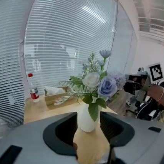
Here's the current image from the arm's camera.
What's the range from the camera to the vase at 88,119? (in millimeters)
219 millimeters.
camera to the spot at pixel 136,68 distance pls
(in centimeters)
180.5 centimeters.
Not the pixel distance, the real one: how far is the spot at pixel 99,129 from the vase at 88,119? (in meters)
0.144 meters.
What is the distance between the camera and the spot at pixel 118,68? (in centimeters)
123.7 centimeters.
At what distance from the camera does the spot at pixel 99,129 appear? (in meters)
0.264 meters.
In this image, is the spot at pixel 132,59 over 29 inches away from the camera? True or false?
True.
